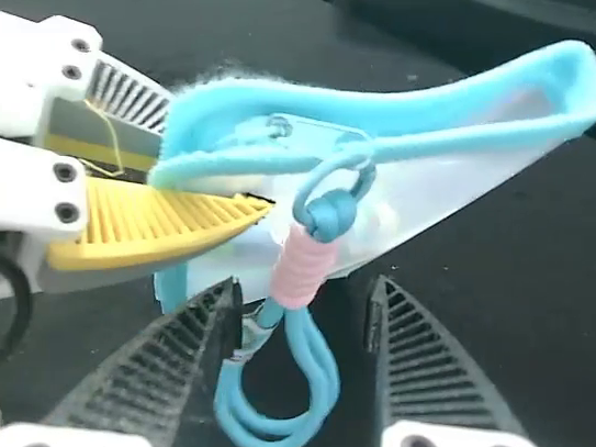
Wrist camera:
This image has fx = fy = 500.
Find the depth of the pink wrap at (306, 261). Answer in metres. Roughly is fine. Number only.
0.15
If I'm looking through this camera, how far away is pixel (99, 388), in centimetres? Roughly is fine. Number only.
9
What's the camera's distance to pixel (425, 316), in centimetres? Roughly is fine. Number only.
12
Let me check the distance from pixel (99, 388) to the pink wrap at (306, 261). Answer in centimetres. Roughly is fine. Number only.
7
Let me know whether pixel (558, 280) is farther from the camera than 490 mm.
nope
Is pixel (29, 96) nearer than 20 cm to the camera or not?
yep
